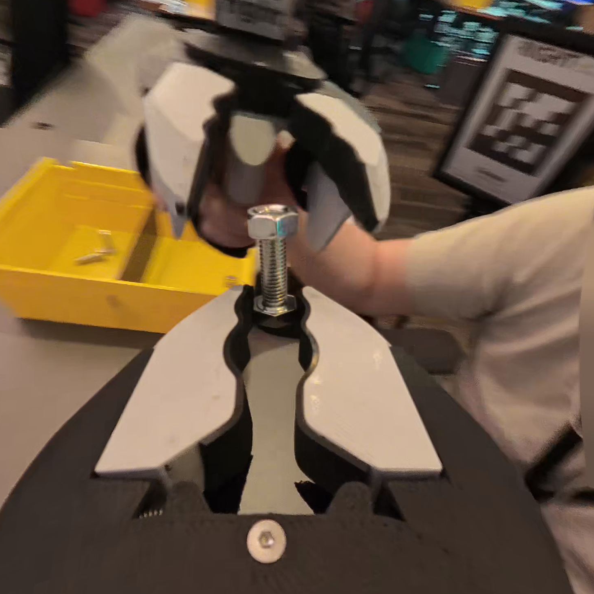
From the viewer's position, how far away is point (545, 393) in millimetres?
336

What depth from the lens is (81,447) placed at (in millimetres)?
64

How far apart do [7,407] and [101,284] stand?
0.159 m

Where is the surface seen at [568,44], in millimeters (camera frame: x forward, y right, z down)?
(595, 445, -414)

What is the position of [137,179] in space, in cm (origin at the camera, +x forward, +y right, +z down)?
(46.0, -22.8, -16.4)

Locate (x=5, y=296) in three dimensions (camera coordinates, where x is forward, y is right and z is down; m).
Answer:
(0.345, -0.324, 0.001)

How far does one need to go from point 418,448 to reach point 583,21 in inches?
122.53

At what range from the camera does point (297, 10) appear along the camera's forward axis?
1.742m

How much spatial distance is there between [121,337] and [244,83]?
342 mm

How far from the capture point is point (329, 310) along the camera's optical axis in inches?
4.35

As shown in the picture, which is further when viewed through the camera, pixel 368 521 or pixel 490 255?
pixel 490 255

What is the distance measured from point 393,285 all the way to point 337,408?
0.376 m

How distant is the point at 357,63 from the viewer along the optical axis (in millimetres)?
1906

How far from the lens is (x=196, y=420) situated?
7.1cm

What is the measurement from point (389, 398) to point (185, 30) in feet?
6.003

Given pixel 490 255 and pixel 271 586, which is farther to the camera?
pixel 490 255

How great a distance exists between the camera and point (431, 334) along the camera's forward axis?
0.661m

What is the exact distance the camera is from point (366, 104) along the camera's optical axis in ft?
10.844

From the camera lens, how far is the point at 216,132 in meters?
0.120

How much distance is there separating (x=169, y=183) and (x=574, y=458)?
397mm
